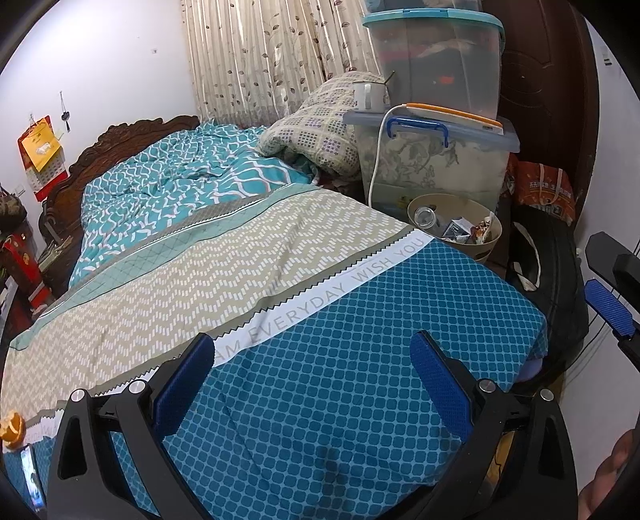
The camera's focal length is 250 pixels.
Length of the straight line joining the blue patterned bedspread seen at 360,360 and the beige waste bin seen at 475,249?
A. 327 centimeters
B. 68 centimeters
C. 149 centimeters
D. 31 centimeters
D
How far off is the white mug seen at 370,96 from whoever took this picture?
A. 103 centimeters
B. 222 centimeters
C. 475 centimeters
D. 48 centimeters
D
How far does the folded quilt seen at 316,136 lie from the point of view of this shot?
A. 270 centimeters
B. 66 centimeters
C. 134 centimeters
B
